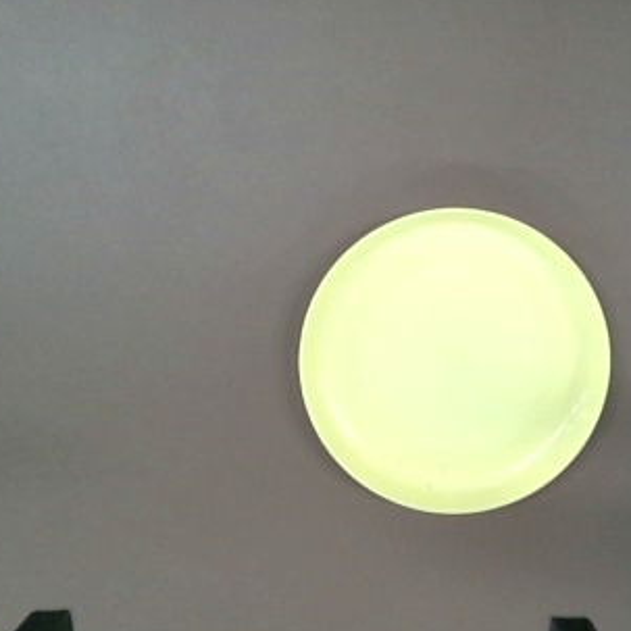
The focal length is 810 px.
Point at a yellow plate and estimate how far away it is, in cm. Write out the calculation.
Position in the image: (455, 342)
Opposite edges: (300, 361), (609, 361)
Size in the image = 609 - 300 = 309 px
Physical size ≈ 18.5 cm
Distance = focal length * physical size / size in the image = 810 * 18.5 / 309 = 48.5 cm
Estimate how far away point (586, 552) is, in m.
0.508
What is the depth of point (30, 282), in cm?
50.8
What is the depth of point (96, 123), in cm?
49.4
